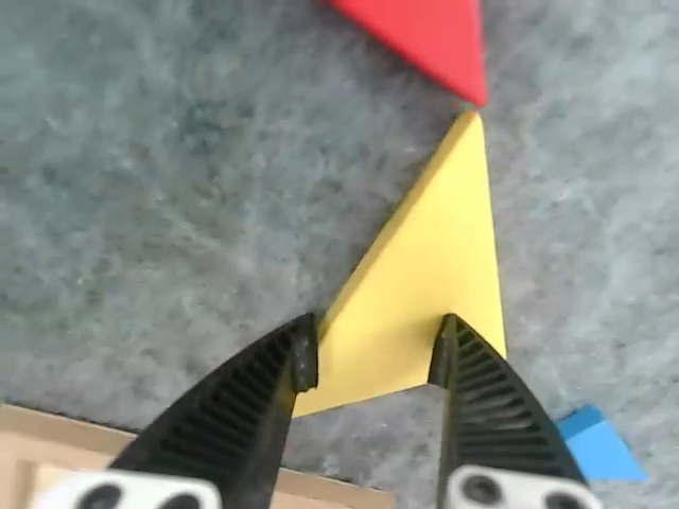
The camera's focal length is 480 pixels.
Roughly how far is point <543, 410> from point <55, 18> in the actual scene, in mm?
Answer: 124 millimetres
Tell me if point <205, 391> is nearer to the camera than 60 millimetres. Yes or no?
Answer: No
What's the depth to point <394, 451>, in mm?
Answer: 154 millimetres
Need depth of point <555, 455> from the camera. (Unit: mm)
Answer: 82 millimetres
